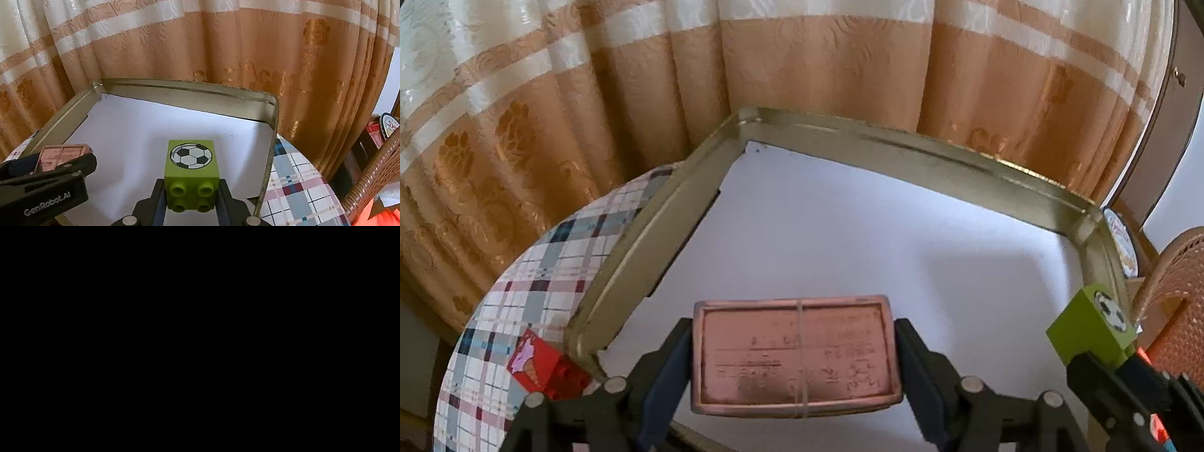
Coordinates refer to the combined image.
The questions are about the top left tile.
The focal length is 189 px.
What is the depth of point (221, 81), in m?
0.38
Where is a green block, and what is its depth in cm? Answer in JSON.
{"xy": [191, 174], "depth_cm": 10.2}
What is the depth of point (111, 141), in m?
0.24
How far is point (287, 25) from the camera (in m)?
0.32
